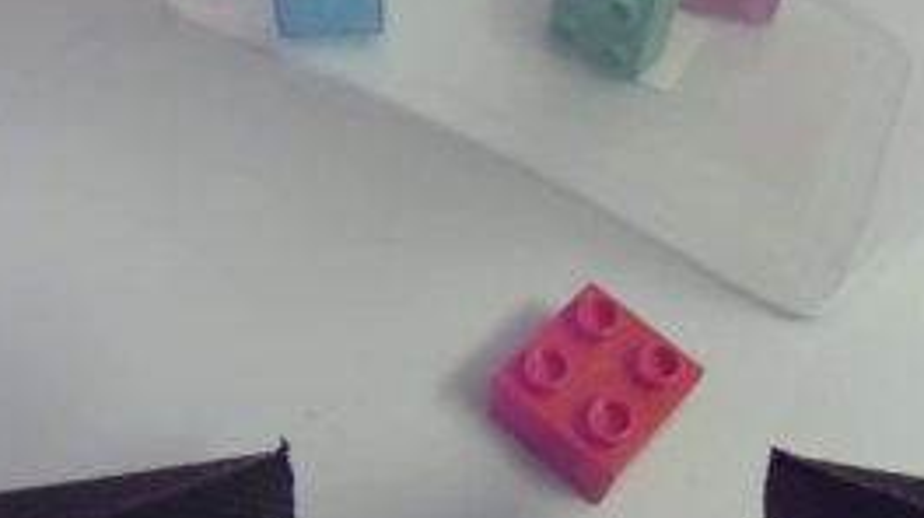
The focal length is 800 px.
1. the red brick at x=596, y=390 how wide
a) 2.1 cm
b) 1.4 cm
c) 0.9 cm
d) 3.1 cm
d) 3.1 cm
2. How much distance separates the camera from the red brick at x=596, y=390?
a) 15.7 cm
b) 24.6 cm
a) 15.7 cm
